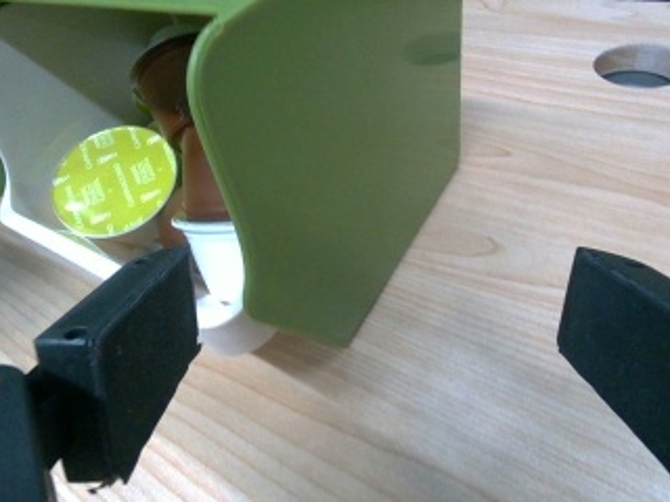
**Question:** Hey, which is nearer the camera, the spot at column 428, row 404 or the spot at column 97, row 93?
**Answer:** The spot at column 428, row 404 is the nearer one.

**Question:** Estimate how far from the lens the spot at column 317, row 149 is.
**Answer:** The depth is 12.0 centimeters.

**Question:** how much farther is the spot at column 394, row 162 compared to the spot at column 254, row 279
**Answer:** It's 5.2 centimeters deeper.

**Question:** What's the camera depth reading for the spot at column 21, row 174?
**Answer:** Somewhere near 18.0 centimeters.

**Question:** Depth to the spot at column 99, row 189, please.
**Answer:** About 18.6 centimeters.

**Question:** what is distance between the spot at column 254, row 279 and the spot at column 97, row 93
**Answer:** Best guess: 13.6 centimeters.

**Question:** Checking: how far is the spot at column 428, row 404 from the spot at column 394, row 162?
**Answer:** It's about 8.7 centimeters.

